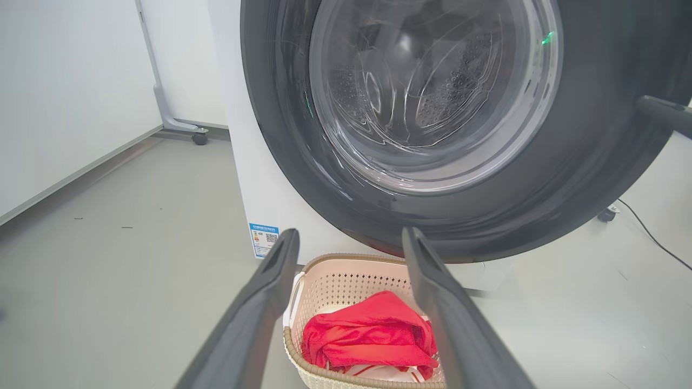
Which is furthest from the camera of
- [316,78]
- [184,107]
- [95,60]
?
[184,107]

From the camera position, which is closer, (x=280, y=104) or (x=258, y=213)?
(x=280, y=104)

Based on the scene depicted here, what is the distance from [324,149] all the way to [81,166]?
906 mm

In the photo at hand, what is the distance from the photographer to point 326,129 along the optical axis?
0.441m

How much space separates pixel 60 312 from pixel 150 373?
201 millimetres

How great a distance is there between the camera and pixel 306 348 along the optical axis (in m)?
0.428

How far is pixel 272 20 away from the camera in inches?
13.78

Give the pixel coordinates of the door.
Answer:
(594, 161)

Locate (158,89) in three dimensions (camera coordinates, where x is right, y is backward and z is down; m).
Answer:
(-0.799, -1.072, -0.500)

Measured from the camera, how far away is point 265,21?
0.349m

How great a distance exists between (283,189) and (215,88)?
78.4 cm

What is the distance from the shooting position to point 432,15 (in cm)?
35.1

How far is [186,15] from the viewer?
0.900 m

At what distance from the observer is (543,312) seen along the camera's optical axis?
0.678 m

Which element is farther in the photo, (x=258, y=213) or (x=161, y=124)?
(x=161, y=124)

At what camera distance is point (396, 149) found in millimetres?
465

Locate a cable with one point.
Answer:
(648, 232)

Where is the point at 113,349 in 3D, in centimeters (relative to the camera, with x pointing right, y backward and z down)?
(-37.7, -39.8, 23.0)

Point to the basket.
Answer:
(346, 281)

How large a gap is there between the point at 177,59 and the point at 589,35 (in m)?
1.250
